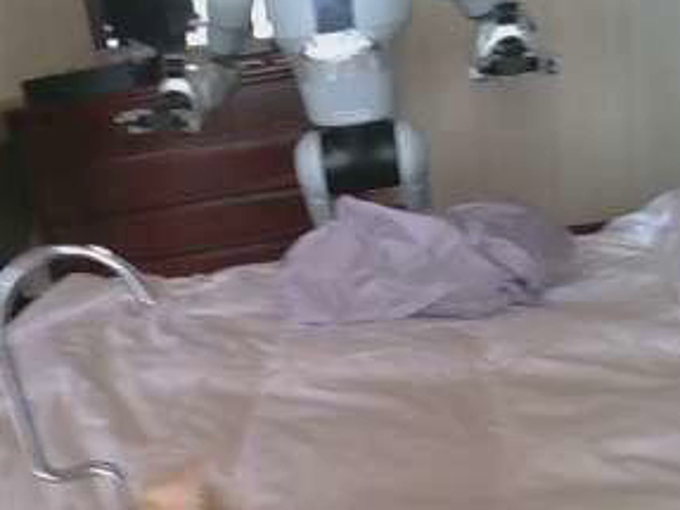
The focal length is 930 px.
farther from viewpoint pixel (330, 390) vs pixel (247, 285) = pixel (247, 285)
pixel (678, 91) camera range (metres) = 3.54
sensor-to-pixel (84, 444) distance (metres) = 1.08
depth at pixel (602, 397) (metres) = 1.03
distance camera to pixel (586, 13) (metres) = 3.49
